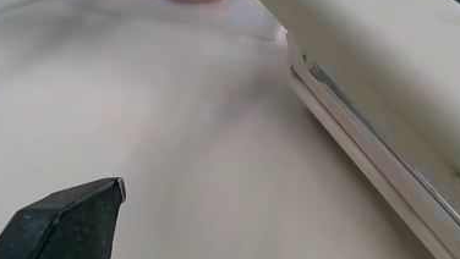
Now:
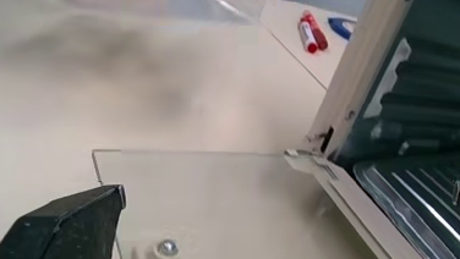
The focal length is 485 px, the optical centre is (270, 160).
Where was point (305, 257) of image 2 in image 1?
[288, 179]
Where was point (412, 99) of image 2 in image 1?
out of view
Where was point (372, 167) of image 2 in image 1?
hidden
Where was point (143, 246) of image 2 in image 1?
hidden
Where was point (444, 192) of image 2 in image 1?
hidden
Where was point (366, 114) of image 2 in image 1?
hidden
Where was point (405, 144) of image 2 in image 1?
hidden
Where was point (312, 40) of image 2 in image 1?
out of view
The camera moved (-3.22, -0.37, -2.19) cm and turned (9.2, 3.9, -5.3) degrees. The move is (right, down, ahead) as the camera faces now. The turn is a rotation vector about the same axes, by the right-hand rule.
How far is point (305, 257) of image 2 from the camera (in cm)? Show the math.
In image 1: (288, 179)
Lens distortion: small
Without the rotation = (288, 179) rotated by (-9.2, -3.9, 5.3) degrees = (249, 258)
Shift in x = 249 - 305 = -56 px
Pixels from centre = 249 - 270 = -21 px
Depth = (focal length * move right - pixels from centre * move ahead) / shift = (485 * (-3.22) - (-21) * (-2.19)) / (-56) = (-1561.7 - 45.99) / (-56) = -1607.69 / (-56) = 28.7 cm
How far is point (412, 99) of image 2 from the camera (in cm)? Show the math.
In image 1: out of view, so can't triangulate
Depth by eye ~ 32.8 cm
